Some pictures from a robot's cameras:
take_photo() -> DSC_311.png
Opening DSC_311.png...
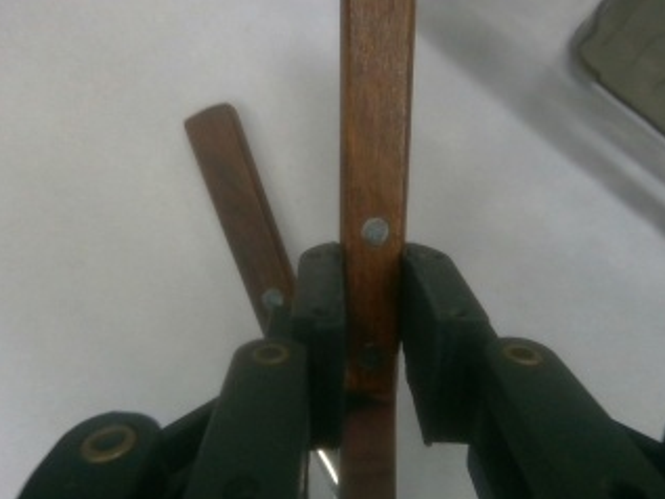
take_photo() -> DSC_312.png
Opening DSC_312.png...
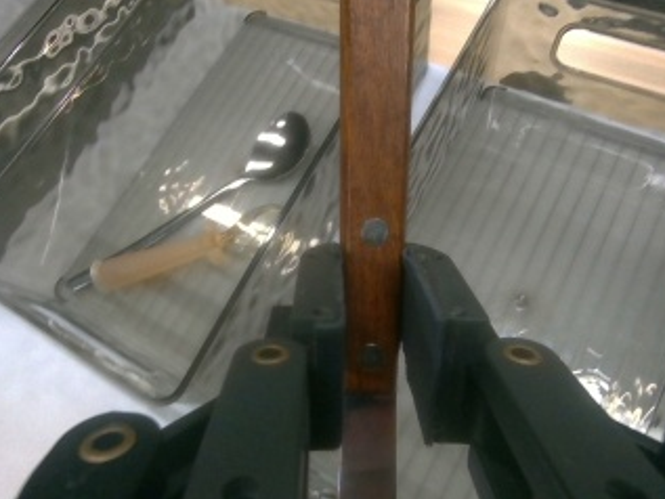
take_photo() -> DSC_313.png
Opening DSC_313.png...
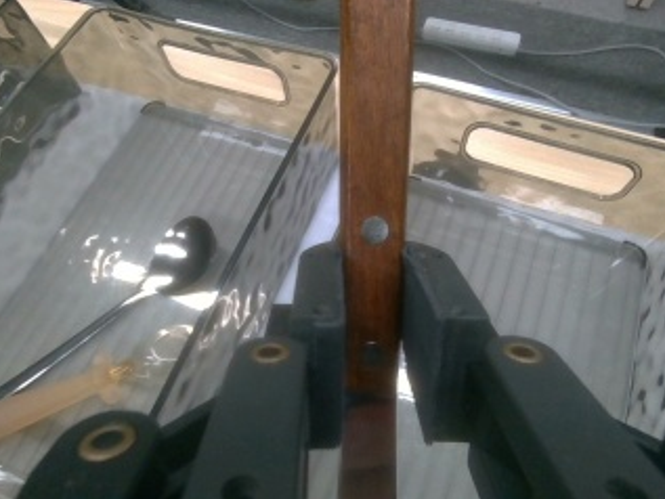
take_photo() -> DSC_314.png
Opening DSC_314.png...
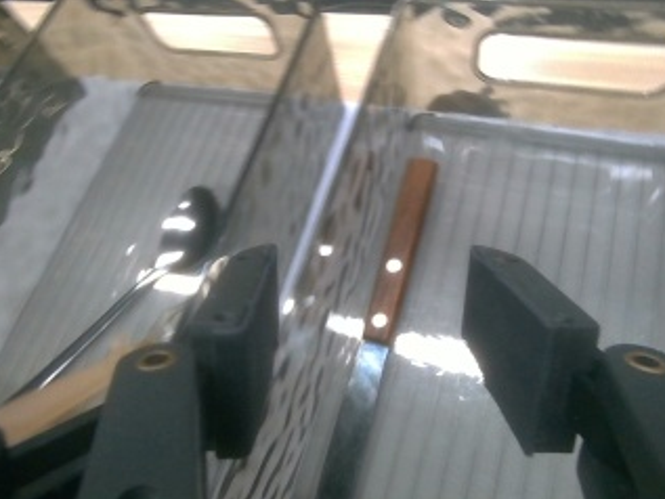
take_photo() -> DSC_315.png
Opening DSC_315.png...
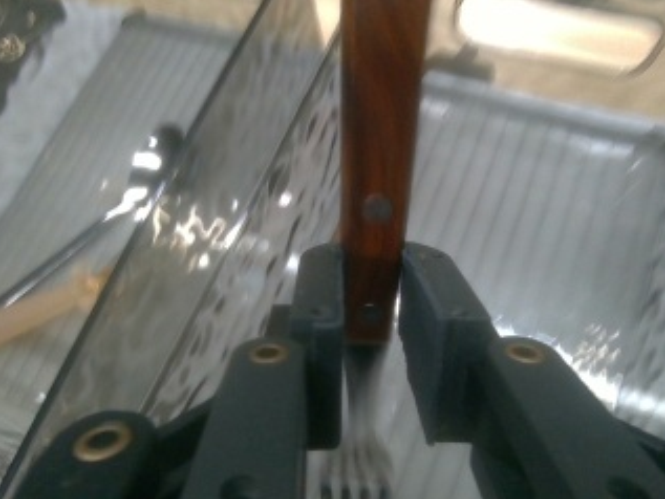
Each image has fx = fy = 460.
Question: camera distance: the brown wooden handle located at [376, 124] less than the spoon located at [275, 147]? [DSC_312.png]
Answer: Yes

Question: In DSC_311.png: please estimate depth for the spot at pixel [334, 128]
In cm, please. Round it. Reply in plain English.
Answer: Looks like 14cm.

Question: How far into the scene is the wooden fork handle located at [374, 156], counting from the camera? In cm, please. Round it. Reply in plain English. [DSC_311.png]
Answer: 8cm from the camera.

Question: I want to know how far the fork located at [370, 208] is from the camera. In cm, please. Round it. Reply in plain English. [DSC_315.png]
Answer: I'd estimate 8cm.

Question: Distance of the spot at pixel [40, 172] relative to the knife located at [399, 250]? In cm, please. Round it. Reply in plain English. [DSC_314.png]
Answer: ~21cm

